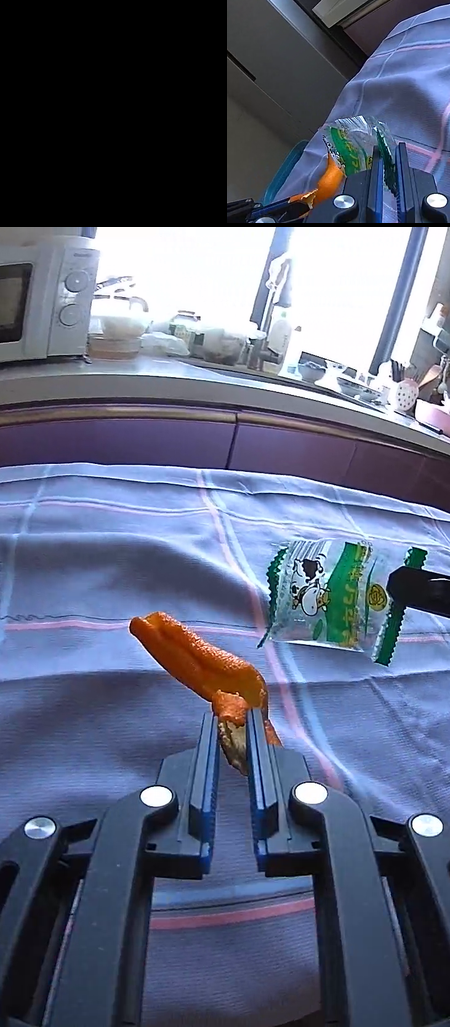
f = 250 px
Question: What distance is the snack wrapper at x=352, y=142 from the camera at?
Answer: 5.7 inches.

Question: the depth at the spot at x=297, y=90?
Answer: 40.7 inches.

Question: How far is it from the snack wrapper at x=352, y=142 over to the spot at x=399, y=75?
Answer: 6.8 inches.

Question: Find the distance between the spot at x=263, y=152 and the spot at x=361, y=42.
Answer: 41.9 inches.

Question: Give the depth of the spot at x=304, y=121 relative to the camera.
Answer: 49.0 inches.

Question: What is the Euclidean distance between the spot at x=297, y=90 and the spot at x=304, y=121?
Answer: 9.9 inches.

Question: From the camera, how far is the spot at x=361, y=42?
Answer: 31.2 inches.

